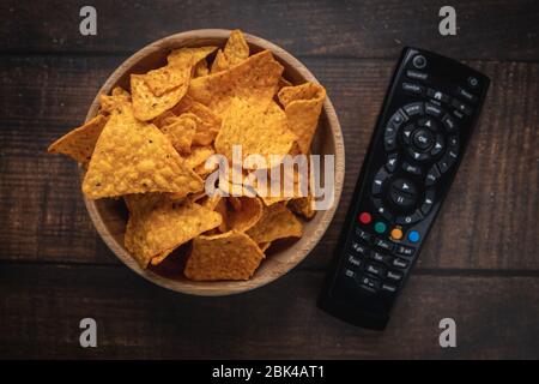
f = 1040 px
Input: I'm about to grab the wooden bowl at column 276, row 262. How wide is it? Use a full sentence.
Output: The real-world width of the wooden bowl at column 276, row 262 is close to 0.177 meters.
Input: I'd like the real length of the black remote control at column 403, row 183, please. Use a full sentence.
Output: Tip to tip, the black remote control at column 403, row 183 measures about 0.203 meters.
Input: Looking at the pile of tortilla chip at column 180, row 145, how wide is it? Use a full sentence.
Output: For the pile of tortilla chip at column 180, row 145, the width is 0.150 meters.
